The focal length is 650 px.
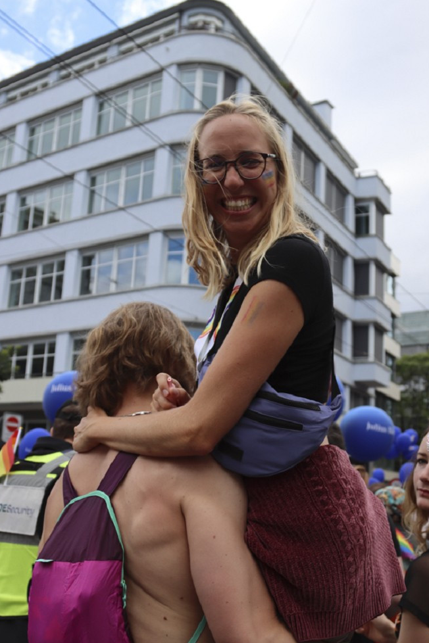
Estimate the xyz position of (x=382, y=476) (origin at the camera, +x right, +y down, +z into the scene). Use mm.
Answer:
(3257, 3015, 12498)

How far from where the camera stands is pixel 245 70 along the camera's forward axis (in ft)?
77.8

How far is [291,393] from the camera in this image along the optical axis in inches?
63.1

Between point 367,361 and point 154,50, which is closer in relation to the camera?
point 154,50

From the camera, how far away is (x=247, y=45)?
23938mm

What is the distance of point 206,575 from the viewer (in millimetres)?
1490

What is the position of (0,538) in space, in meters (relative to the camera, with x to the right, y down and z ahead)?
(-1.07, 1.08, 3.21)

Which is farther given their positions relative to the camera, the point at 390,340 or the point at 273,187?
the point at 390,340

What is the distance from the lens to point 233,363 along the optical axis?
155 centimetres

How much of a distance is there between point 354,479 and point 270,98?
79.9 ft

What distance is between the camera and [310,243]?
1678 mm

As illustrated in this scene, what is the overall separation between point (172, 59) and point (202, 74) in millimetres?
1253

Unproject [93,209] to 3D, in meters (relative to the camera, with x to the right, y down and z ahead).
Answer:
(-4.68, -4.32, 24.91)

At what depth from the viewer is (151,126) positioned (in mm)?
23268

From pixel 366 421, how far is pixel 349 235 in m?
20.4

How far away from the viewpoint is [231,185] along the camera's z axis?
183 cm

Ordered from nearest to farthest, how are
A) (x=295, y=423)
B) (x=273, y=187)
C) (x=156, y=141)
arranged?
1. (x=295, y=423)
2. (x=273, y=187)
3. (x=156, y=141)

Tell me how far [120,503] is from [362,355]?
1208 inches

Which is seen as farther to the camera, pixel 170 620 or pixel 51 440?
pixel 51 440

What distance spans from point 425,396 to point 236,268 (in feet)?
129

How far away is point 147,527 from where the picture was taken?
1.58 metres

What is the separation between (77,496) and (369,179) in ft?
107

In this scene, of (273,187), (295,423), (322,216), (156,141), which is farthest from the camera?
(322,216)
